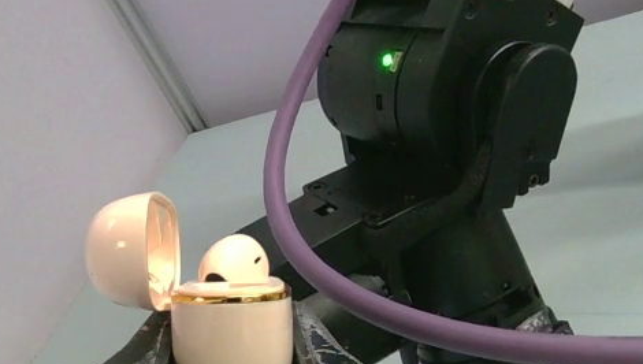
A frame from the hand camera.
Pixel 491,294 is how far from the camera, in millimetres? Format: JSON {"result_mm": 234}
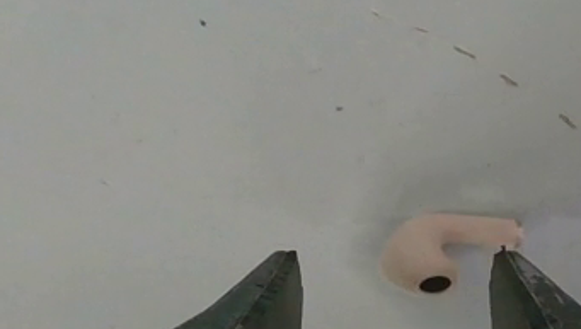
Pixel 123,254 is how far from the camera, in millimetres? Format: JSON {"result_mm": 171}
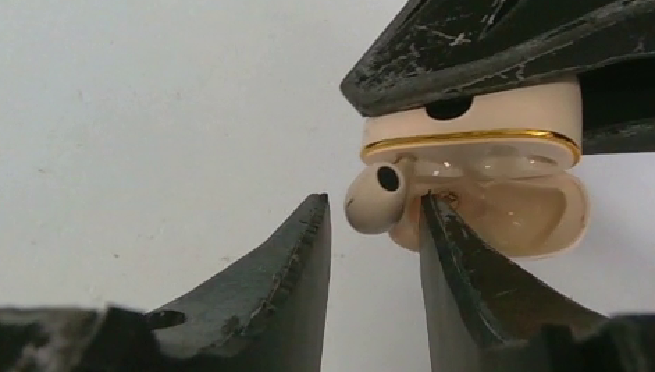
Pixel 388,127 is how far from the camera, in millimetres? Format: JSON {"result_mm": 143}
